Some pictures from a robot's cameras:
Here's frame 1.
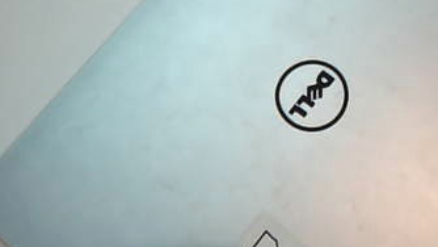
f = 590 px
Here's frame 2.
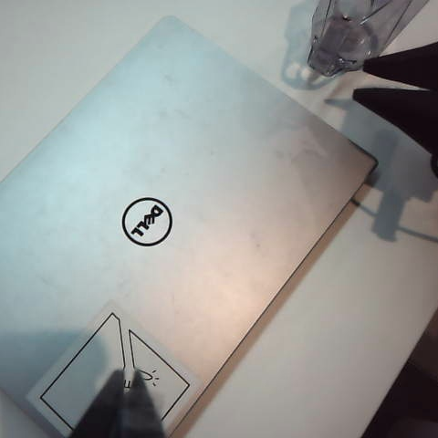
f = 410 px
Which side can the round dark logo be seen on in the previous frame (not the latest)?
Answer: Right
